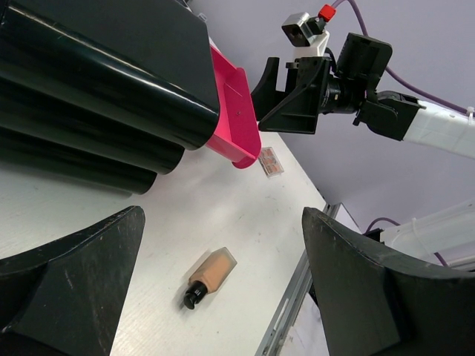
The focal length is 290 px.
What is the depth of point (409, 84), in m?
0.675
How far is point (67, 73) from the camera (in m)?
0.216
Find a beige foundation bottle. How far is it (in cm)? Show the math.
Location: (217, 267)
Opposite edges: (197, 269), (218, 288)
Size in the image = √((218 − 197)² + (288 − 269)²) = 28 px
Physical size ≈ 3.7 cm
Distance = focal length × physical size / size in the image = 290 × 3.7 / 28 = 38.3 cm
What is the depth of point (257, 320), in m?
0.451
